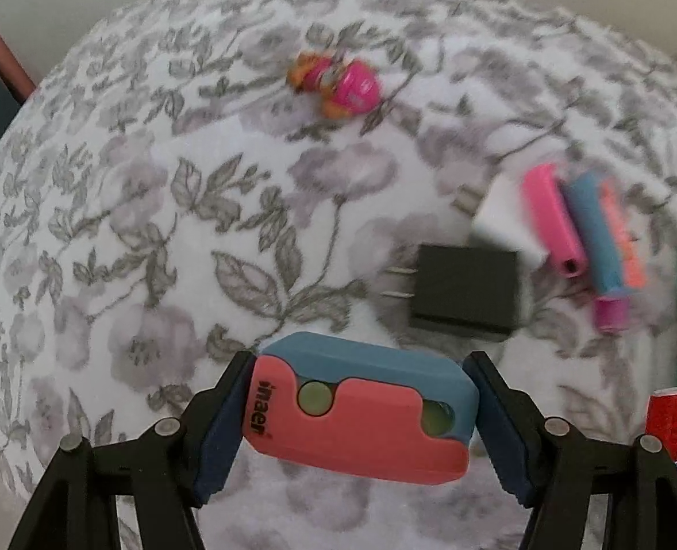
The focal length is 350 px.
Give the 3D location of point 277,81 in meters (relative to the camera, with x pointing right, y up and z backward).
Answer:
(-0.052, 0.159, -0.258)

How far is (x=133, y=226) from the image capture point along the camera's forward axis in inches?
9.03

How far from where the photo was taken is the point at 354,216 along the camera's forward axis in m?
0.20

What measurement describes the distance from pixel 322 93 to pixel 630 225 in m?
0.23

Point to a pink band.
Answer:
(556, 222)

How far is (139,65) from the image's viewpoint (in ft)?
1.04

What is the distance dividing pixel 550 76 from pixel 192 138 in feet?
0.96

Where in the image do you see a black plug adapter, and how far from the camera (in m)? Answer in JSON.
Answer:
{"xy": [464, 291], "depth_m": 0.154}

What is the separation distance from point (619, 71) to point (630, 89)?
27 mm

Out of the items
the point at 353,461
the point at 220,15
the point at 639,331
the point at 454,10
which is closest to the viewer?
the point at 353,461

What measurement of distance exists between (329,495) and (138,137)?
31.6 cm

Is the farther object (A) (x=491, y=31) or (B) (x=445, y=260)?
(A) (x=491, y=31)

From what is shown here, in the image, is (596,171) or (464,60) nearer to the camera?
(596,171)

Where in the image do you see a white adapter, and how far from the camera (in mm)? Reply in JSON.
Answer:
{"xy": [504, 222], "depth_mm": 163}

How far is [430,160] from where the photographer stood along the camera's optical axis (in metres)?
0.21

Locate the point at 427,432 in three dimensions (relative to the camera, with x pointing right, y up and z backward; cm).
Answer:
(2.5, -4.5, -9.1)

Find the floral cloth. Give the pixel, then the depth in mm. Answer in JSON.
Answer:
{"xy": [130, 216], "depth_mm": 233}

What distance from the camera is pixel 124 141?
268 millimetres

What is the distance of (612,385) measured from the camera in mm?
148

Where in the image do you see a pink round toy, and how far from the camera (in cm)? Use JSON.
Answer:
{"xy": [343, 84], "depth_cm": 19.9}

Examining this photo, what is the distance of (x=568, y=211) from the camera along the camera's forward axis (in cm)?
15.8

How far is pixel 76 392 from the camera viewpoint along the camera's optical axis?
0.19 meters
